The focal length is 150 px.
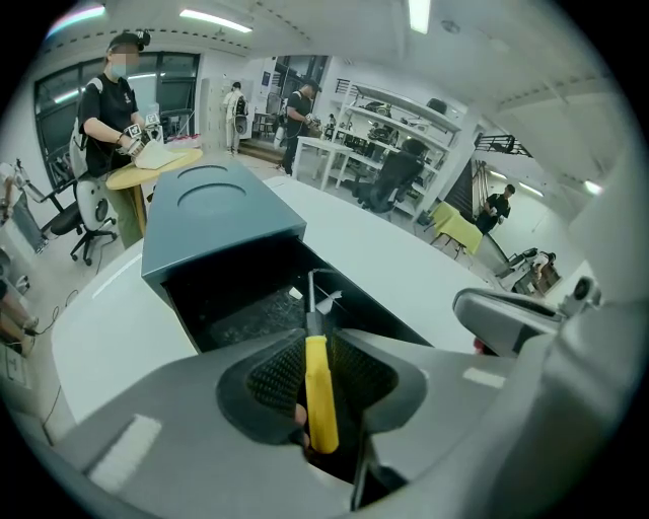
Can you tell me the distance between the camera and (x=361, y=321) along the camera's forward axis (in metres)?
0.160

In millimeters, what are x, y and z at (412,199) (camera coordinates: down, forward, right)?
(-1268, 2968, 2034)

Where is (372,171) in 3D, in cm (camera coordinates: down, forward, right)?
(-187.9, 303.9, 116.2)

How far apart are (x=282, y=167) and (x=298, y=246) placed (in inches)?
134.03

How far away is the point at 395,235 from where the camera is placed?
0.339m

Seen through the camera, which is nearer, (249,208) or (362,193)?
(249,208)

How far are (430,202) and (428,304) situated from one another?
3.247m

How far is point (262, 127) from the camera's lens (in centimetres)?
396.7

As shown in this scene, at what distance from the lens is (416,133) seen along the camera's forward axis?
1.821 m

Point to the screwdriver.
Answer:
[320,395]

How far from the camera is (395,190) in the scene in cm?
147.5

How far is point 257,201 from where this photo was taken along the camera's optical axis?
0.162 metres

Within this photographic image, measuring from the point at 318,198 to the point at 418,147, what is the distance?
140.5 cm

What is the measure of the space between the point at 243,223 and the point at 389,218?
104.61 inches

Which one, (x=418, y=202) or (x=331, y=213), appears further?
(x=418, y=202)

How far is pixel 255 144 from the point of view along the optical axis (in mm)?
3217

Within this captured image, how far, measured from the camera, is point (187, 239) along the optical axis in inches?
4.03

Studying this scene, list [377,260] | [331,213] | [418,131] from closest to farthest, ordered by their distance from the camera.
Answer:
[377,260]
[331,213]
[418,131]
